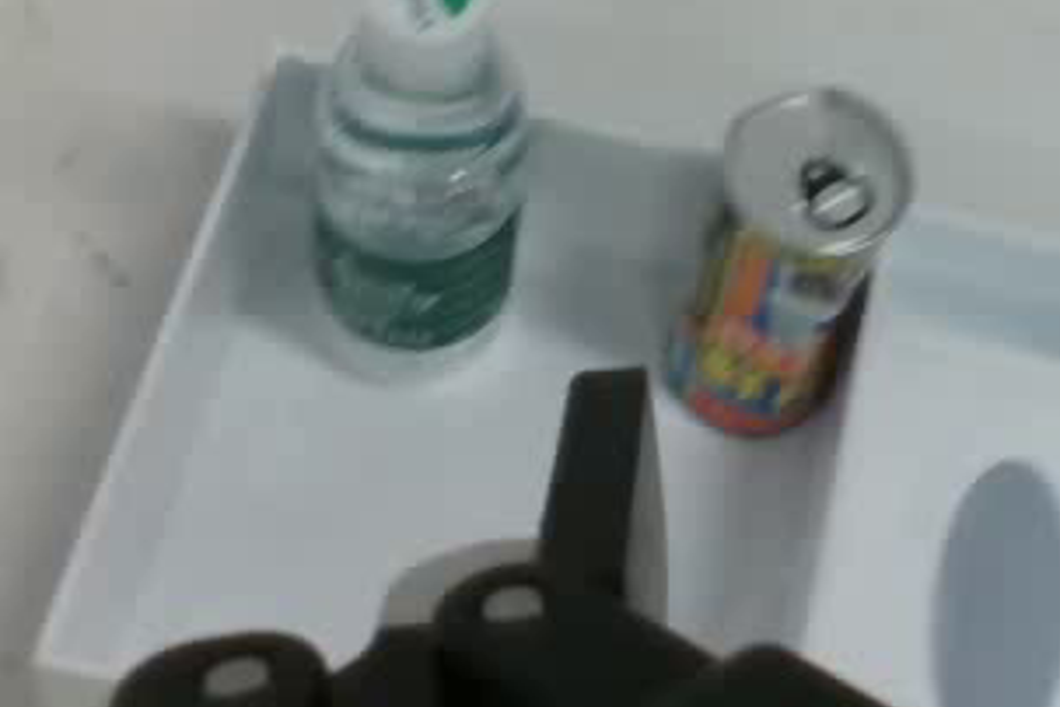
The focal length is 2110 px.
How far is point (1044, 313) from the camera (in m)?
0.678
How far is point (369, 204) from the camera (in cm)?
57.2
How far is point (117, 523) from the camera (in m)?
0.579
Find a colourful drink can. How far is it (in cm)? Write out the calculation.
Location: (781, 271)
Edge pixels: (712, 242), (867, 284)
Size in the image = √((867 - 712)² + (284 - 242)²) = 161 px
Actual size ≈ 4.6 cm
Depth = focal length · actual size / size in the image = 2110 · 4.6 / 161 = 60.3 cm
